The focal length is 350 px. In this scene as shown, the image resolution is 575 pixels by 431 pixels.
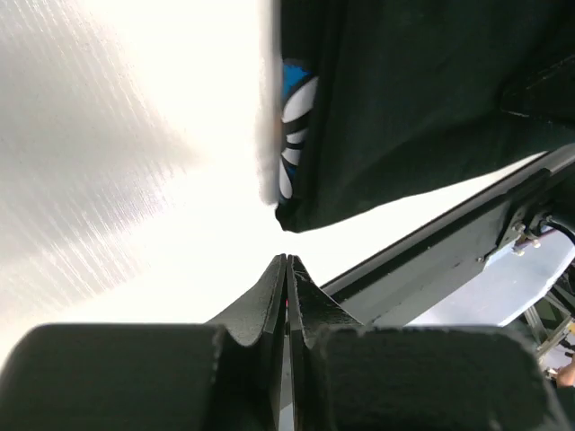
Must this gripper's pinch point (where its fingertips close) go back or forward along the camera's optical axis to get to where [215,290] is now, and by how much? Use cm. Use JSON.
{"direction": "forward", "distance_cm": 4.8}

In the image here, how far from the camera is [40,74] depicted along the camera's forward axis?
98mm

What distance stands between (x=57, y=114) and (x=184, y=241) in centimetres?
7.5

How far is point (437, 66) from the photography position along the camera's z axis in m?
0.153

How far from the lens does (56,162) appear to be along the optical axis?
0.374ft

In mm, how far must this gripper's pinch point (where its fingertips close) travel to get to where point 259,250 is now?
49

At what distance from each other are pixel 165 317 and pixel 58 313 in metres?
0.052

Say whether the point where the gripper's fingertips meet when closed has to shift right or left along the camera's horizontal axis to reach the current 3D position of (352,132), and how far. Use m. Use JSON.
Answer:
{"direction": "right", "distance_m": 0.027}

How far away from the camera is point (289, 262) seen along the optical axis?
0.434ft

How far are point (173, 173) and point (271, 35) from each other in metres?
0.063

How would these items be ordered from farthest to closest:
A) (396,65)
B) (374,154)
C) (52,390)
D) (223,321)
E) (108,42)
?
(374,154)
(396,65)
(108,42)
(223,321)
(52,390)

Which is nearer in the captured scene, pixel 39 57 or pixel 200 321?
pixel 39 57

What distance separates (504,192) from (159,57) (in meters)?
0.358

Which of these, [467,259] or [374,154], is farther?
[467,259]

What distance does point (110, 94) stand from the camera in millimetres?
110

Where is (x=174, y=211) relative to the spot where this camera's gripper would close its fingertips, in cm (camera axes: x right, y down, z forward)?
(-4.8, -2.1, 0.1)

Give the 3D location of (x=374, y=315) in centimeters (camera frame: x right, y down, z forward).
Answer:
(8.2, 9.2, 34.2)

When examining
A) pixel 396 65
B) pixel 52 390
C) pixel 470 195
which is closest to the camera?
pixel 52 390

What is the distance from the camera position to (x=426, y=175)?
0.194 m

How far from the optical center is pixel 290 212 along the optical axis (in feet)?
0.577

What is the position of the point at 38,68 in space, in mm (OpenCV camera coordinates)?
(-70, -42, 97)

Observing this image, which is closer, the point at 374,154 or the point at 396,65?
the point at 396,65

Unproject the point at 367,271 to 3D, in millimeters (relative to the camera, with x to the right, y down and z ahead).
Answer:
(66, 43, 299)

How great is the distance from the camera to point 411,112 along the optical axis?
0.161 metres

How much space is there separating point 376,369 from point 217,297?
18.1cm

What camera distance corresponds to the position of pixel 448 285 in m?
0.407

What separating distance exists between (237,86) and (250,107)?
0.010 meters
